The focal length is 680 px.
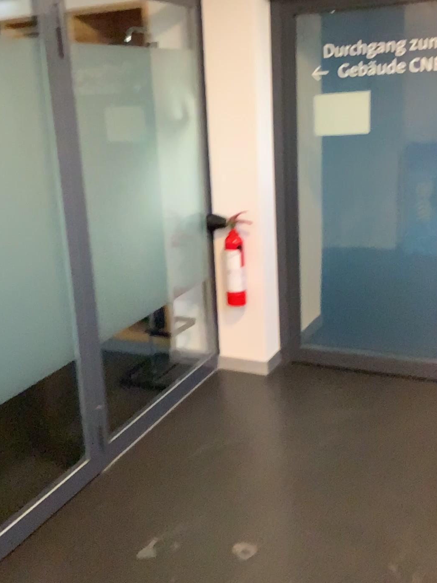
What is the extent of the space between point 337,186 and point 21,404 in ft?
6.76

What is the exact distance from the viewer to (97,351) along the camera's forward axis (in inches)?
113

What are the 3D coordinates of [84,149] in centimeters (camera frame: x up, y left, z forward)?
(56, 53, 266)

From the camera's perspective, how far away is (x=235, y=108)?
3.51 metres

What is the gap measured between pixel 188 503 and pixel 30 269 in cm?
109

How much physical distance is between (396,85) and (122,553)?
248cm

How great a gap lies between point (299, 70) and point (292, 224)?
36.7 inches

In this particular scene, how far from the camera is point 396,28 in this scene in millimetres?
3289

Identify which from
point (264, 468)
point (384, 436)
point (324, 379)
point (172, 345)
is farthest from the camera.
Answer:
point (172, 345)

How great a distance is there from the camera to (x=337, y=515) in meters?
2.57

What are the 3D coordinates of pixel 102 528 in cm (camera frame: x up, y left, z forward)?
(-88, 43, 256)

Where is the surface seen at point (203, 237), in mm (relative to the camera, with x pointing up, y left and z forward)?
(301, 80, 3780)

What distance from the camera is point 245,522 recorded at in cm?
256

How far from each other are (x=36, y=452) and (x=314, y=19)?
110 inches

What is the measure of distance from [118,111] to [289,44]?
4.85 ft

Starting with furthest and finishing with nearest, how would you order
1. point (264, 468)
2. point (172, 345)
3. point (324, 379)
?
point (172, 345)
point (324, 379)
point (264, 468)

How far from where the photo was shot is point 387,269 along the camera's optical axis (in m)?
3.70

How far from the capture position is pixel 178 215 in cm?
380

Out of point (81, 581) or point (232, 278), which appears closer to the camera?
point (81, 581)

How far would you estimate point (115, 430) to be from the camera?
323cm

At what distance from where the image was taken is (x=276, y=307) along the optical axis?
3802 mm
